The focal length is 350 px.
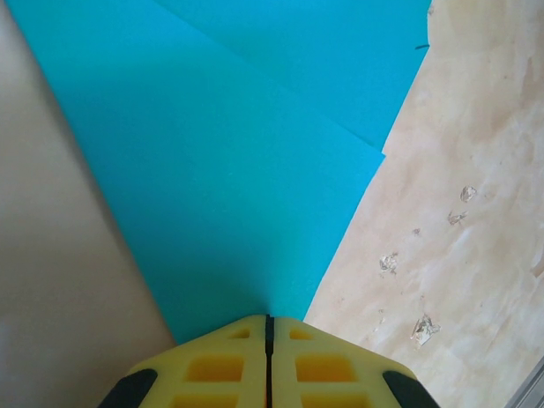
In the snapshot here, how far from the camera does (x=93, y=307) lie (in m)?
0.070

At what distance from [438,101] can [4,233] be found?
123 millimetres

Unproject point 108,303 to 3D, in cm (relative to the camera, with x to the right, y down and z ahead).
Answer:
(-3.4, 2.1, 7.2)

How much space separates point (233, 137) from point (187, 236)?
0.97 inches

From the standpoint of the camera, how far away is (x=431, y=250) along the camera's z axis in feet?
0.424

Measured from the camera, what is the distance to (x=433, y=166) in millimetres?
120

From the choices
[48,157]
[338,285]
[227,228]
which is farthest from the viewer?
[338,285]

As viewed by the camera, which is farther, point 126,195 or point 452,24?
point 452,24

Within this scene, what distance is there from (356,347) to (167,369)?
3.9 centimetres

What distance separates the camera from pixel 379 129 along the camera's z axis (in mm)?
103

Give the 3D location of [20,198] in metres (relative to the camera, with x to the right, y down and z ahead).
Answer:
(-0.045, -0.001, 0.060)

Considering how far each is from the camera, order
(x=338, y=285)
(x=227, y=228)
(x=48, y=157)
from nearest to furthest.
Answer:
(x=48, y=157), (x=227, y=228), (x=338, y=285)

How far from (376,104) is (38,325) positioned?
0.098 m

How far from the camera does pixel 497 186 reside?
0.146 metres

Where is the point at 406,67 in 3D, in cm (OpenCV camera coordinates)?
(4.0, -4.1, 10.4)

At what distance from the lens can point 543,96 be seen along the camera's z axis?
0.151 meters

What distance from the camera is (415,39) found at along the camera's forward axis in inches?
4.06

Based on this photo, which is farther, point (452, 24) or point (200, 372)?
point (452, 24)

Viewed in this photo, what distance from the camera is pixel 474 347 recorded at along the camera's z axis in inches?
6.42

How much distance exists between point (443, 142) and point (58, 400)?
131 millimetres

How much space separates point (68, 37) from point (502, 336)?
8.51 inches

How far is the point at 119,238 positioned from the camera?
0.070 m

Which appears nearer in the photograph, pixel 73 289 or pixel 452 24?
pixel 73 289
